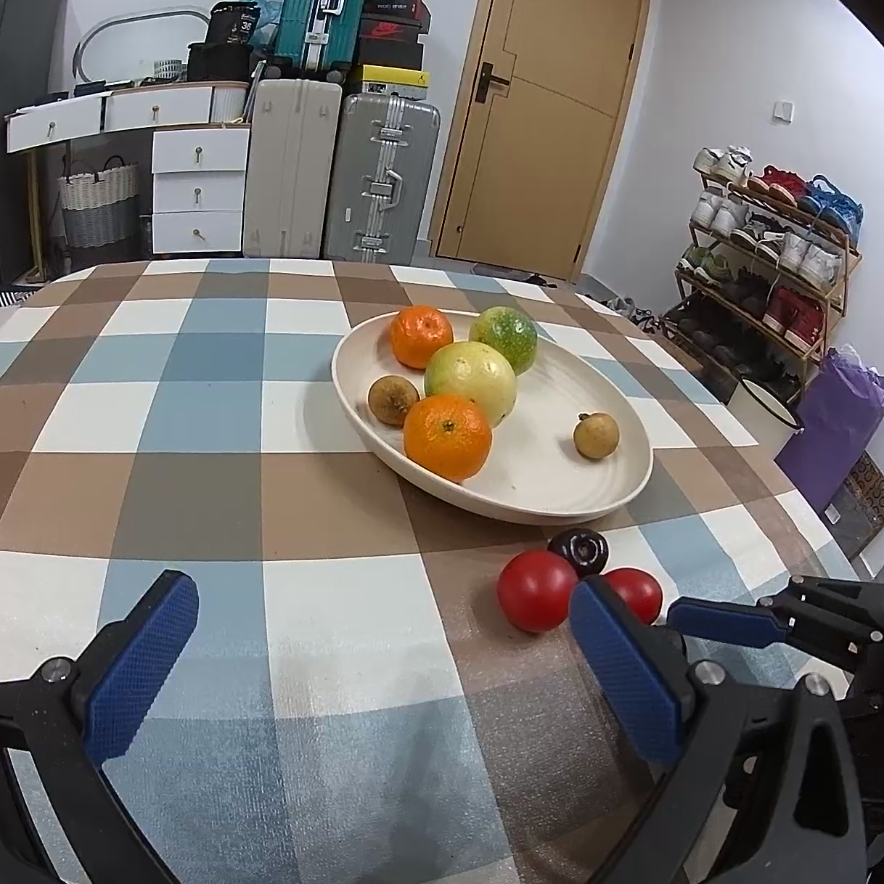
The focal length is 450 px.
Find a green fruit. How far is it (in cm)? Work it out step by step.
Location: (501, 326)
Edge pixels: (480, 315), (536, 354)
Size in the image = √((536 − 480)² + (354 − 315)²) = 68 px
Physical size ≈ 5.6 cm
Depth = focal length × physical size ÷ size in the image = 450 × 5.6 ÷ 68 = 37.1 cm
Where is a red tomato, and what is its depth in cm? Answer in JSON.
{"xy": [533, 588], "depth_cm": 18.7}
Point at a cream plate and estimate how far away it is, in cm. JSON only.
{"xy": [533, 477], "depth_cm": 28.7}
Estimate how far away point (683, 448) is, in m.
0.363
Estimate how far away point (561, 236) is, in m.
2.444
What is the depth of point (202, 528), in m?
0.218
